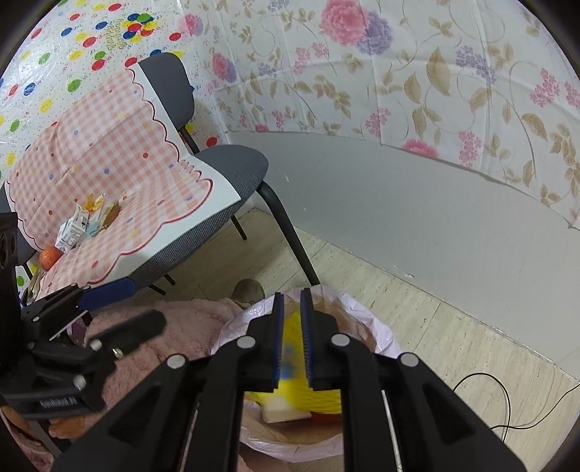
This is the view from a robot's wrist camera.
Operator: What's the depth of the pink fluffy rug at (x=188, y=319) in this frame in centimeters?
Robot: I'd say 34.3 centimetres.
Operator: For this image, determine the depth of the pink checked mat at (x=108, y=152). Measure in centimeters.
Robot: The pink checked mat at (x=108, y=152) sits about 39.5 centimetres away.
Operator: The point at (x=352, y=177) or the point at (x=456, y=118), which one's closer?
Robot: Closer: the point at (x=456, y=118)
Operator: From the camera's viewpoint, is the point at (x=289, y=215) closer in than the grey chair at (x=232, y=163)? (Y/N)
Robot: N
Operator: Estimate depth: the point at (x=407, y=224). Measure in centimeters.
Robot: The depth is 48.7 centimetres.
